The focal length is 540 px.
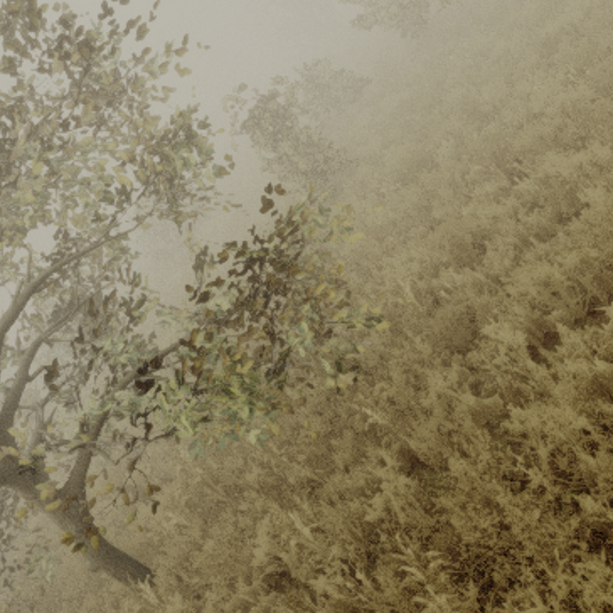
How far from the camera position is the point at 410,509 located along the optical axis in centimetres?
471

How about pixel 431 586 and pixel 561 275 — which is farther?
pixel 561 275

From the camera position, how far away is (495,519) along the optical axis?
12.5ft

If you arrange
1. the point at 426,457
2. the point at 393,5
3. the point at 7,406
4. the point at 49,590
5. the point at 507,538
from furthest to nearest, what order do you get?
the point at 393,5 → the point at 49,590 → the point at 7,406 → the point at 426,457 → the point at 507,538

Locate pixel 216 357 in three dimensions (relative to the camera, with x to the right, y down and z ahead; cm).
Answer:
(-87, 46, 502)

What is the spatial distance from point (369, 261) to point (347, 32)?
28.0m

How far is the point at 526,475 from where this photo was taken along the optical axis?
4.62m

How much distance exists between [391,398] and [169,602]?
3241 mm

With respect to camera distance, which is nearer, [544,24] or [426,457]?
[426,457]

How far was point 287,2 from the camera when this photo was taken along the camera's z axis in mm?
31714

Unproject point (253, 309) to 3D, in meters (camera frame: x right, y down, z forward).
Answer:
(-0.56, 0.00, 5.36)

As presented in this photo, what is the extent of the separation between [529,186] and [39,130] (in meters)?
5.48

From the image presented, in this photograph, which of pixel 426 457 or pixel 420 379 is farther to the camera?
pixel 420 379

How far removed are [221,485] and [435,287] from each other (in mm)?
3425

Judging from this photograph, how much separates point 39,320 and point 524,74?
862 centimetres

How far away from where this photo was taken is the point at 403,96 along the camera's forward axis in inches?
506

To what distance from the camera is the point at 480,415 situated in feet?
17.0

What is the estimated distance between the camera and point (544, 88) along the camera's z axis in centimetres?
743

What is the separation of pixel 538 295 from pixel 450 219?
1.85m

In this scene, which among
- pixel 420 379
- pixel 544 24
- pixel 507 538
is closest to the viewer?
pixel 507 538

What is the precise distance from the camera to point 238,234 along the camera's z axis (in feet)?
51.1

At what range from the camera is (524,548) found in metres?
3.92

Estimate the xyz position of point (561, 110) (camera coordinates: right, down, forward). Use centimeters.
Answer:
(314, -253, 725)
